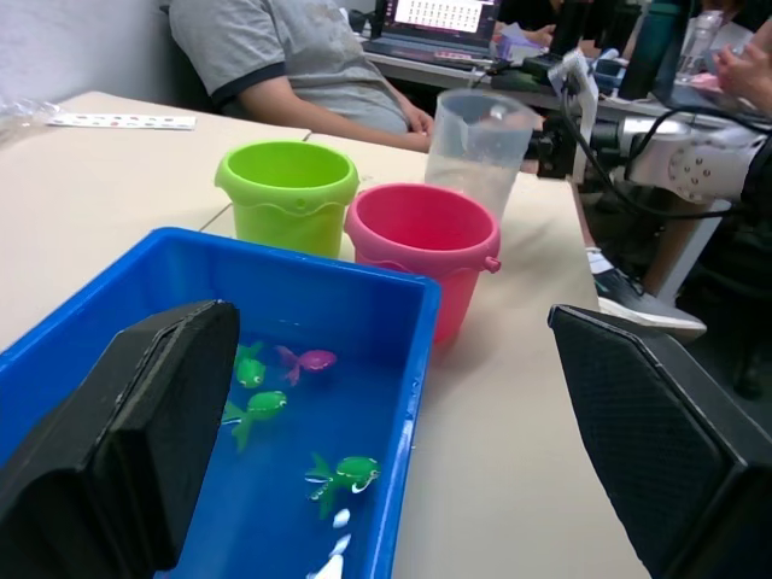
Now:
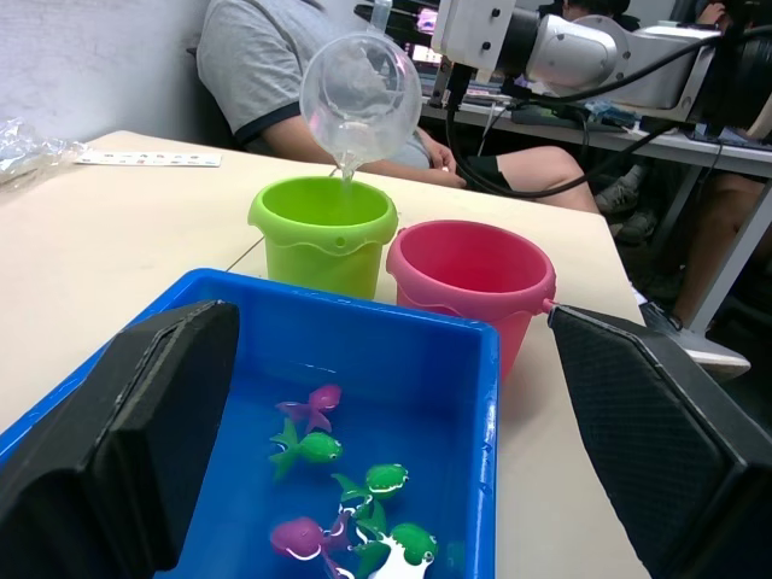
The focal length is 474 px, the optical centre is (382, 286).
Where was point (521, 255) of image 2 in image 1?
[469, 216]
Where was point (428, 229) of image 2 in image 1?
[385, 192]
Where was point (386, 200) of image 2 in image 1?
[348, 164]
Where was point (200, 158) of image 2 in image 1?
[174, 121]
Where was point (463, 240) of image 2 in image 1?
[420, 203]
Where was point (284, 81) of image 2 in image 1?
[259, 42]
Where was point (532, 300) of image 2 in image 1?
[475, 258]
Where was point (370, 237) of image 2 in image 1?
[330, 198]
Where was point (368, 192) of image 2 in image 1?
[331, 156]
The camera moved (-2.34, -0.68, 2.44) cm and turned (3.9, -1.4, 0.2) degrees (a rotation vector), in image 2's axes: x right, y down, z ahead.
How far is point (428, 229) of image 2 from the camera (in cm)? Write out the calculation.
Match in image 1: (385, 192)
Lens distortion: small
Without the rotation = (385, 192) rotated by (-3.9, 1.4, -0.2) degrees = (396, 225)
Shift in x = 396 - 428 = -32 px
Pixels from centre = 396 - 382 = 14 px
Depth = (focal length * move right - pixels from centre * move ahead) / shift = (474 * (-2.34) - 14 * 2.44) / (-32) = (-1109.16 - 34.16) / (-32) = -1143.32 / (-32) = 35.7 cm
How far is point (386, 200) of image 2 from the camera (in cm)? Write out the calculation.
Match in image 1: (348, 164)
Lens distortion: small
Without the rotation = (348, 164) rotated by (-3.9, 1.4, -0.2) degrees = (360, 198)
Shift in x = 360 - 386 = -26 px
Pixels from centre = 360 - 382 = -22 px
Depth = (focal length * move right - pixels from centre * move ahead) / shift = (474 * (-2.34) - (-22) * 2.44) / (-26) = (-1109.16 - (-53.68)) / (-26) = -1055.48 / (-26) = 40.6 cm
